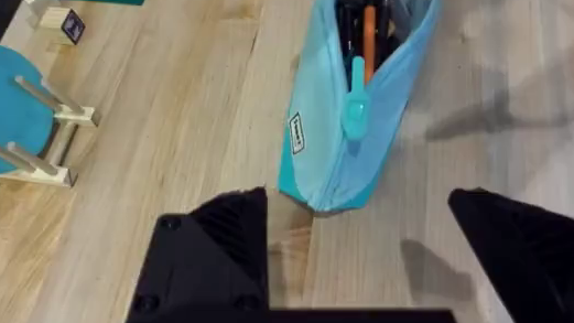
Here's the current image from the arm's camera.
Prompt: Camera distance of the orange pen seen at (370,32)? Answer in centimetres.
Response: 36

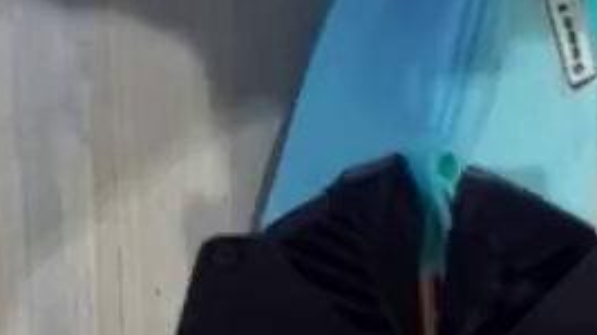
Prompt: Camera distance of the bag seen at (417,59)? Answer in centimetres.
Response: 22

